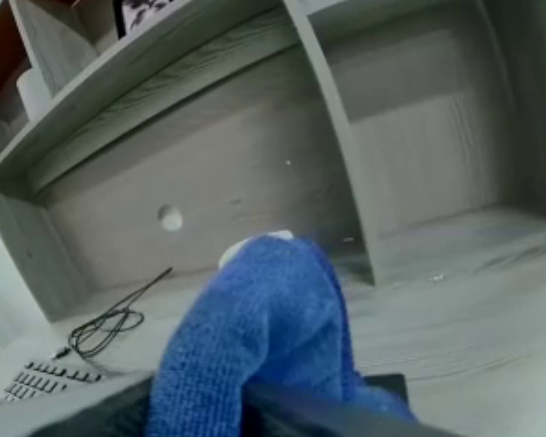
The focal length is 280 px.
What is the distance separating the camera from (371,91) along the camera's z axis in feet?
1.18

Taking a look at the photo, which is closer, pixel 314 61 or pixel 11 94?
pixel 314 61

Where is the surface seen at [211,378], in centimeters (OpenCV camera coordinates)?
(-1.5, 4.5, 6.9)

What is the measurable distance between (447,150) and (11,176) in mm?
791

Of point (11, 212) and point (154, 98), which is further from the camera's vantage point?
point (11, 212)

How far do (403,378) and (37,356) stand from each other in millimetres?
508

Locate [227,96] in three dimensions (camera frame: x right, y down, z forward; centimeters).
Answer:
(-5.9, -17.7, 38.4)

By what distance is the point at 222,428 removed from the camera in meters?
0.07

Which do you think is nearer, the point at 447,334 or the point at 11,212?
the point at 447,334

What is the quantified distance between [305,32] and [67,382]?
1.374ft

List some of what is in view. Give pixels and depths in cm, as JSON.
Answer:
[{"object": "cloth", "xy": [238, 356], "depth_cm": 7.8}]

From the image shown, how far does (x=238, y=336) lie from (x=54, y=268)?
24.63 inches

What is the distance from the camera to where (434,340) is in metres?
0.21

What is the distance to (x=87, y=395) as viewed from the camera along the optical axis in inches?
2.49

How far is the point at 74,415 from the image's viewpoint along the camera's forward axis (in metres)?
0.05

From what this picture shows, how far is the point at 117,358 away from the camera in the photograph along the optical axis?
0.940ft

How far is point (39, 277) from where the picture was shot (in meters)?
0.45

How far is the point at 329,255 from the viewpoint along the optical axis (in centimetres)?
40.0
